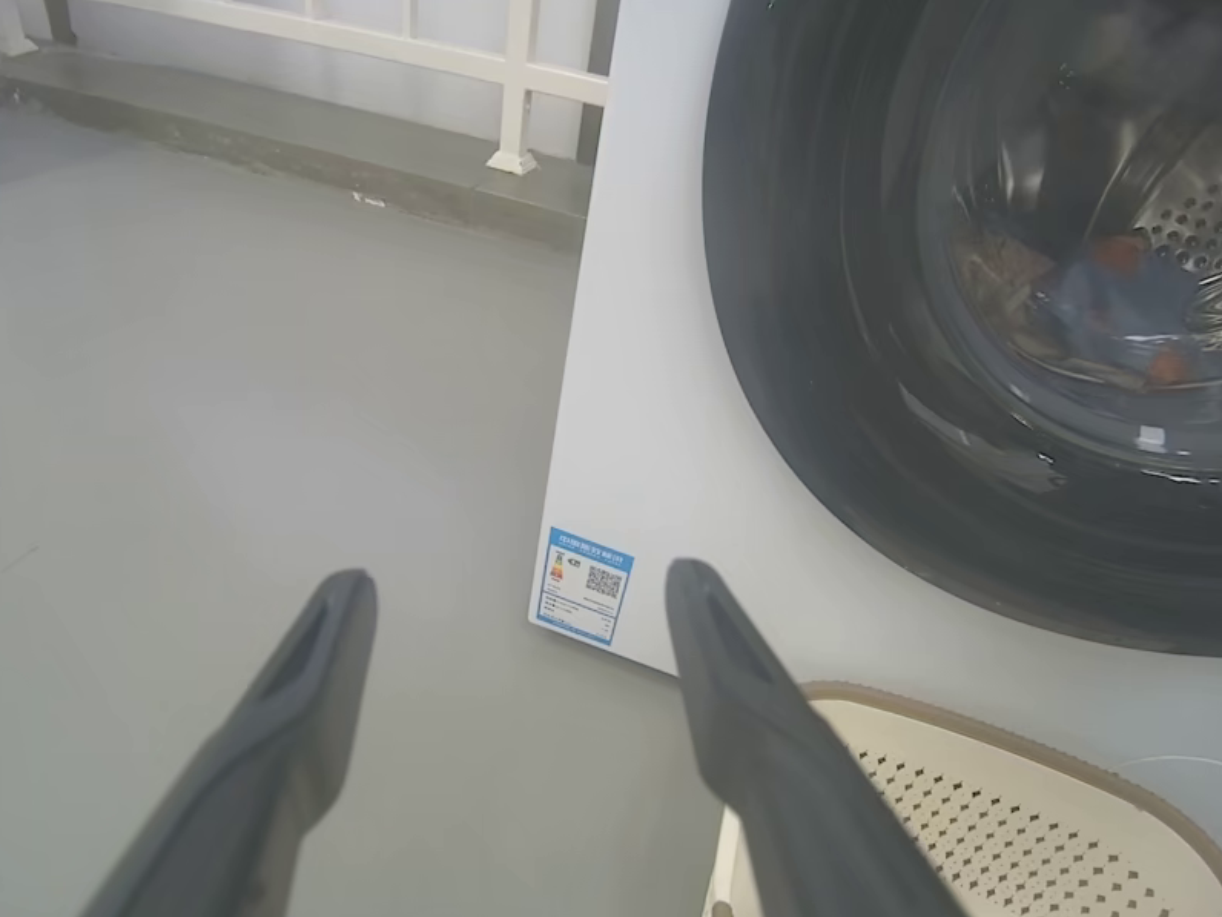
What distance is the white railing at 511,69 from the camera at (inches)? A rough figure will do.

Approx. 44 in.

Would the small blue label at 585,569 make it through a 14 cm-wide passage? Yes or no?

Yes.

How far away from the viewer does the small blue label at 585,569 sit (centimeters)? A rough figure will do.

Approx. 57 cm.

